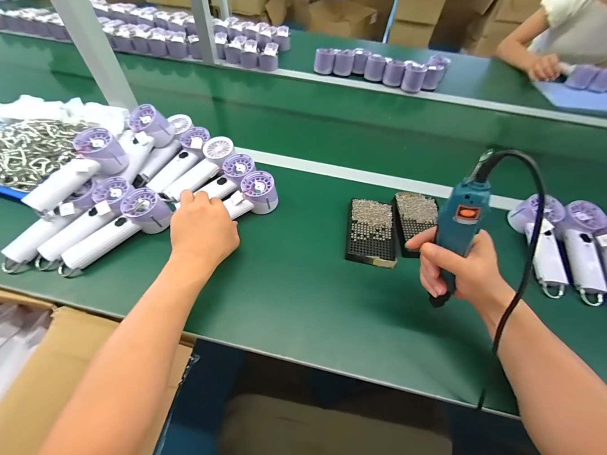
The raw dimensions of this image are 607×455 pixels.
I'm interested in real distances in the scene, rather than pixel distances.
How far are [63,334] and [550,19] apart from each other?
180.8 cm

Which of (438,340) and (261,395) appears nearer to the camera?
(438,340)

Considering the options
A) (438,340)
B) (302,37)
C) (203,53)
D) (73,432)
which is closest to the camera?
(73,432)

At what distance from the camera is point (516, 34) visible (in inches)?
47.00

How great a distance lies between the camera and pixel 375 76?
908mm

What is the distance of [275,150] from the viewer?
1.099m

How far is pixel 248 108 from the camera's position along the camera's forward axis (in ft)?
3.396

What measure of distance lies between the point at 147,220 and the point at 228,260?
0.556 feet

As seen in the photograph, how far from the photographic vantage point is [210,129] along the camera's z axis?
1.084m

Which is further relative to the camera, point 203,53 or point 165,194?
point 203,53

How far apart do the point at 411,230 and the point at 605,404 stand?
32.0cm

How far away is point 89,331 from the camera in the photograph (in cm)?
41.9

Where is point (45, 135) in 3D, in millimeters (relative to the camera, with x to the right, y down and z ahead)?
(-561, -200, 568)

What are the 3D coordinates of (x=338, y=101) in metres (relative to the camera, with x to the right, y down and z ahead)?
(0.136, -0.485, 1.007)

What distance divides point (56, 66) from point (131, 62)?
901mm

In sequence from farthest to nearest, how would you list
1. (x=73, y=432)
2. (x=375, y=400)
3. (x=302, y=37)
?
(x=302, y=37), (x=375, y=400), (x=73, y=432)

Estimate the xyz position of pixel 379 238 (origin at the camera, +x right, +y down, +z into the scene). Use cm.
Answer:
(14.7, 2.0, 50.7)

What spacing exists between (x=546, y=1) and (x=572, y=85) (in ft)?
1.153

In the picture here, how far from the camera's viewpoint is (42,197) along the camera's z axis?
428mm

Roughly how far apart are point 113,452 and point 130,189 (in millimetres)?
389

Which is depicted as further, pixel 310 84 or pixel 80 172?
pixel 310 84

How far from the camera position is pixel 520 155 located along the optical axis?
0.775ft

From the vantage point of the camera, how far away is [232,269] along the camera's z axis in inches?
21.85
